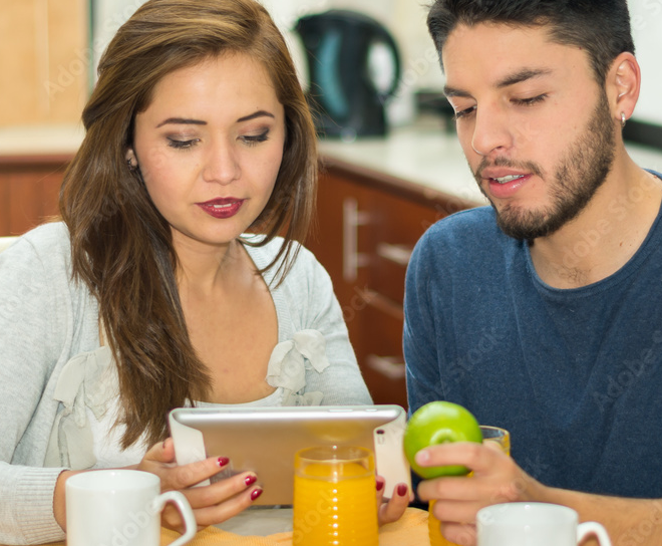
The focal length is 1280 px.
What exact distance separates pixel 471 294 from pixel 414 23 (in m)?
2.36

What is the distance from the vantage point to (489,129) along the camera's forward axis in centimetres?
142

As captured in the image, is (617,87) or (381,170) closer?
(617,87)

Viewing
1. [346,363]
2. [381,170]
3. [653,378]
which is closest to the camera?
[653,378]

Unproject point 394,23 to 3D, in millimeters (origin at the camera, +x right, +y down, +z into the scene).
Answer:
(187, -729, 3766)

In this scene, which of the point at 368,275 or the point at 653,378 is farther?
the point at 368,275

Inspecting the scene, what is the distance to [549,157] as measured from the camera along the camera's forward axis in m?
1.44

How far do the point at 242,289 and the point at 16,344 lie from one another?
1.13 feet

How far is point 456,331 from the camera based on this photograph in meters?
1.59

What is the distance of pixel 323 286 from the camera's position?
176 cm

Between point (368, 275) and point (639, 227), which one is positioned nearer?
point (639, 227)

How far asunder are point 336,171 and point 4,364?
191cm

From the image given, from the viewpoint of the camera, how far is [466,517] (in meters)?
1.06

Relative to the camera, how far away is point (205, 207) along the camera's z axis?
1.52 m

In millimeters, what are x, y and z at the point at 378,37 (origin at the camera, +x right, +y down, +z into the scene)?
(127, -625, 3422)

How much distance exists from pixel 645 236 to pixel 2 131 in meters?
2.40

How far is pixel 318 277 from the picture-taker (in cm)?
177

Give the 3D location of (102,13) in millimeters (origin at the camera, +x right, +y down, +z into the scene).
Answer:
(-646, -734, 3668)

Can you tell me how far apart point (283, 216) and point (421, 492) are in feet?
2.40

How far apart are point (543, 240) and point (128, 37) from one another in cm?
55

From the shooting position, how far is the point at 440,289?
1.64 m

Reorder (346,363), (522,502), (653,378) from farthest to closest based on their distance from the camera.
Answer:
(346,363)
(653,378)
(522,502)

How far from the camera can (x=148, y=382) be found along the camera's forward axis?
4.83ft
